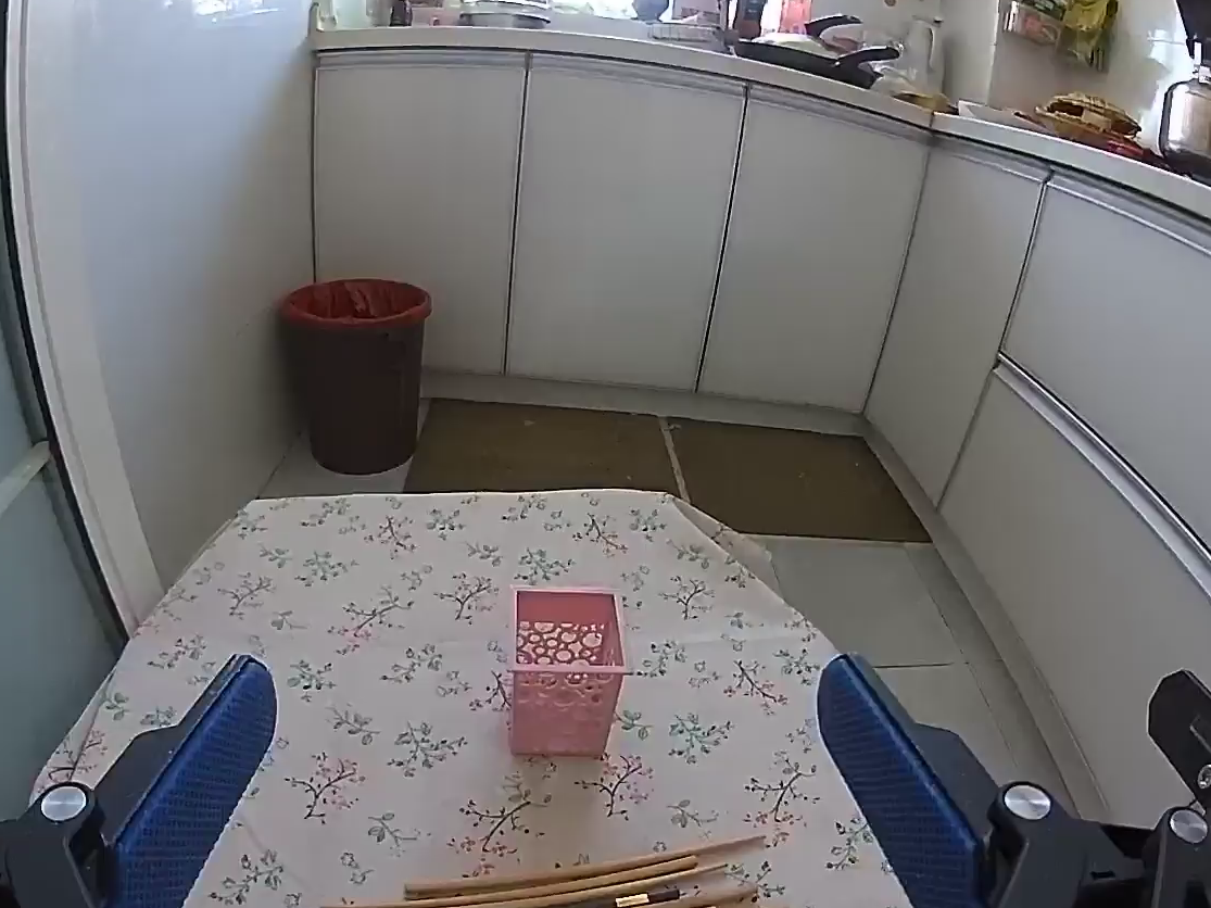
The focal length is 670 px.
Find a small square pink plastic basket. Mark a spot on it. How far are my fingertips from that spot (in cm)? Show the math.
Where the fingertips would meet: at (550, 653), depth ~ 13.1 cm
Small square pink plastic basket: at (571, 667), depth ~ 39.9 cm
Forward = object depth - fingertip depth = 39.9 - 13.1 = 26.8 cm
Right of the fingertips ~ 1.3 cm
Down from the fingertips ~ 8.1 cm
Total distance = sqrt(forward**2 + right**2 + down**2) = sqrt(26.8**2 + 1.3**2 + 8.1**2) = 28.0 cm
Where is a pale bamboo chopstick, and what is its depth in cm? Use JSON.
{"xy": [698, 848], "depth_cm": 39.1}
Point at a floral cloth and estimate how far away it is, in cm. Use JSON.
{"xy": [373, 608], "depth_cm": 56.1}
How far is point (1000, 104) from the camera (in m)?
1.181
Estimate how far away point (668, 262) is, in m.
1.248
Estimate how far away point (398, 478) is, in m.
1.194
